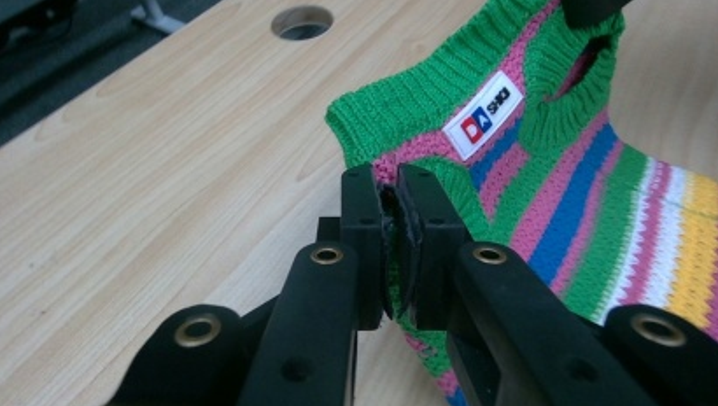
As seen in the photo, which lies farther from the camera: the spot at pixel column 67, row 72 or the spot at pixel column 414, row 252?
The spot at pixel column 67, row 72
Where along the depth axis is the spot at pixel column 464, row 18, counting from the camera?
Approximately 11.4 inches
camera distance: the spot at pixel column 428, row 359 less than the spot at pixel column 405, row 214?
No
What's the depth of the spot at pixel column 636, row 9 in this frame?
Approximately 11.2 inches
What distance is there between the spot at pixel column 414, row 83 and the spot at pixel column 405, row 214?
Approximately 2.4 inches
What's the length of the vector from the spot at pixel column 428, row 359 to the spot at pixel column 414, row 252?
Approximately 2.5 inches
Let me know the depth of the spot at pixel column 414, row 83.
Approximately 5.3 inches
